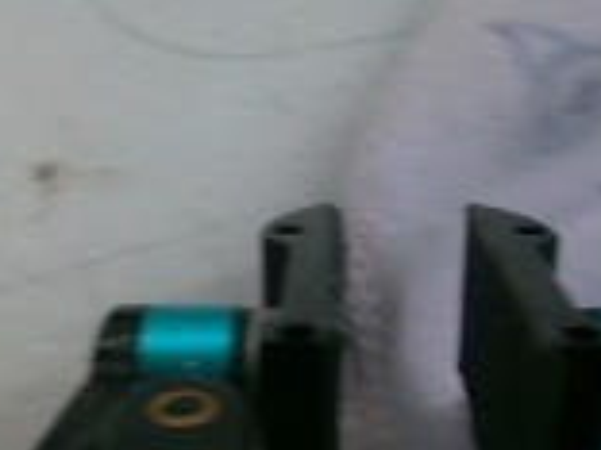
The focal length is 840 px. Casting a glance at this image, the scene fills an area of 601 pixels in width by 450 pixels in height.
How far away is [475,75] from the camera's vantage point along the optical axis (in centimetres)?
13.8

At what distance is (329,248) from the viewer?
9.2 cm

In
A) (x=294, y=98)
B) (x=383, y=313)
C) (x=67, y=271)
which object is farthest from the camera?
(x=294, y=98)

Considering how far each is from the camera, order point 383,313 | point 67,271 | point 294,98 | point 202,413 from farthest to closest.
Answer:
point 294,98, point 67,271, point 383,313, point 202,413

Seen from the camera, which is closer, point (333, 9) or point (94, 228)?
point (94, 228)

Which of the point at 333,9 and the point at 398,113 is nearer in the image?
the point at 398,113

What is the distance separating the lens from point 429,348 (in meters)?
0.103

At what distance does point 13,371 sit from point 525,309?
0.072 meters

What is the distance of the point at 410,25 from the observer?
16.9 centimetres

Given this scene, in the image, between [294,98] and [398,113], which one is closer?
[398,113]

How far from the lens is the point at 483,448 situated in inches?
3.52

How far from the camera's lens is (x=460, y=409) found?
0.097 m

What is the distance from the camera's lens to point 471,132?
131 mm

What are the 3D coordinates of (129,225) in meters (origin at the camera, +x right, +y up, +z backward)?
(-0.027, 0.000, -0.131)

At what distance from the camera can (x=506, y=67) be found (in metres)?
0.141

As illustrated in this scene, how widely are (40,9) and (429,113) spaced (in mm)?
74

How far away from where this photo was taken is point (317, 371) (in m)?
0.075

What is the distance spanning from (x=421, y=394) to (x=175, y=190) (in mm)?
58

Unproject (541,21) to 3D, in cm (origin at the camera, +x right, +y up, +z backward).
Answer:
(4.4, 3.7, -15.0)

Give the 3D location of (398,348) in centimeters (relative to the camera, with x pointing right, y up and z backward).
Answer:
(1.2, -1.5, -10.2)

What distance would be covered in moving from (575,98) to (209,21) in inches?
2.70

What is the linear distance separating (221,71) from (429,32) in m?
0.038

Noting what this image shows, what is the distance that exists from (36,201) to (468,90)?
71mm
